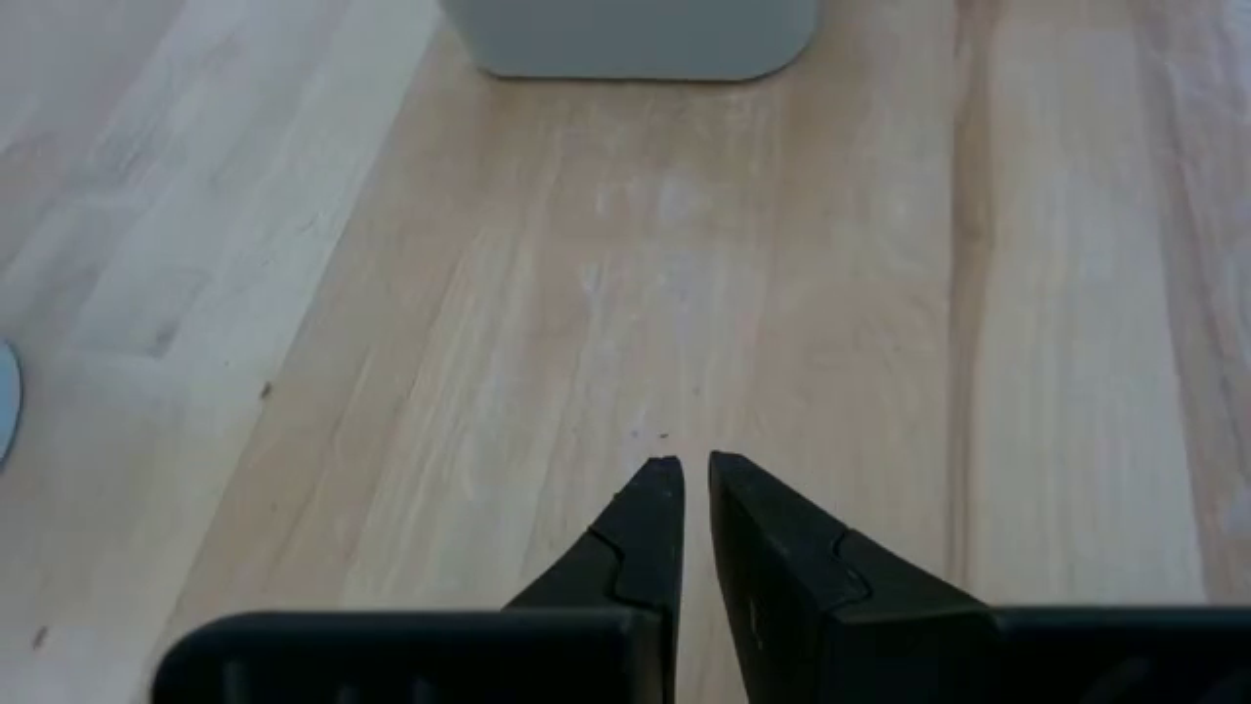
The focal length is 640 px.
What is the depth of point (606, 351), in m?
0.172
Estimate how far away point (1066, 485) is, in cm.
13.6
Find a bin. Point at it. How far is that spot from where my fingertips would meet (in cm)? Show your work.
Where the fingertips would meet: pixel (689, 470), depth ≈ 11.0 cm
Bin: pixel (626, 36), depth ≈ 19.4 cm
Ahead = object depth − fingertip depth = 19.4 − 11.0 = 8.4 cm
Right of the fingertips ≈ -1.1 cm
Down from the fingertips ≈ -11.9 cm
Distance = √(ahead² + right² + down²) = √(8.4² + (-1.1)² + (-11.9)²) = 14.6 cm
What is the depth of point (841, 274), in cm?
16.8
